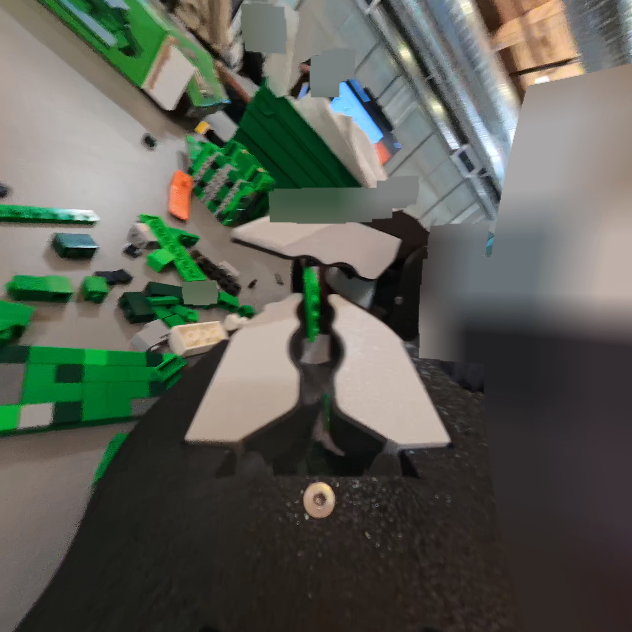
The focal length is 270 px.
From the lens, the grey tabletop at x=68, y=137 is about 7.7 inches away.
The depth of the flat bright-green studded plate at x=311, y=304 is 4.7 inches.
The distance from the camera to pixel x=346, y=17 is 175.2 inches.
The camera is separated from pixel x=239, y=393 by 3.0 inches.
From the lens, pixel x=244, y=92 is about 56.2 inches away.
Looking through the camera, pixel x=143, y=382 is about 4.9 inches away.
